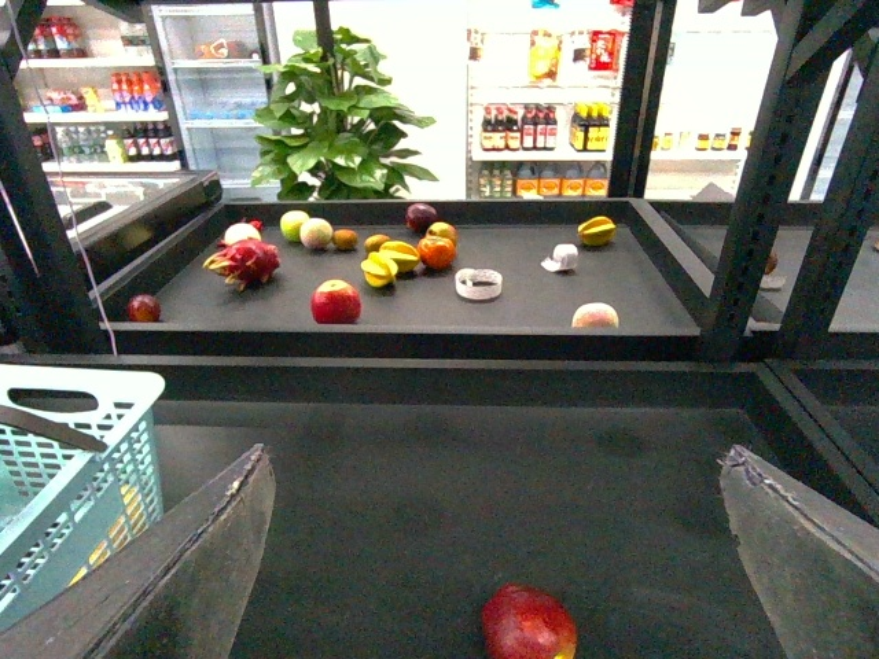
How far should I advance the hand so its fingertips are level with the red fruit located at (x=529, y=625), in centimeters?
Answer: 20.6 centimeters
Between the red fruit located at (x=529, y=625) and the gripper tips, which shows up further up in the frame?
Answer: the gripper tips
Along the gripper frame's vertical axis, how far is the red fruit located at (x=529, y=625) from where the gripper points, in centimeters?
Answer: down: 38.3 centimeters
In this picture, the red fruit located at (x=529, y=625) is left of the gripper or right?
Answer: right
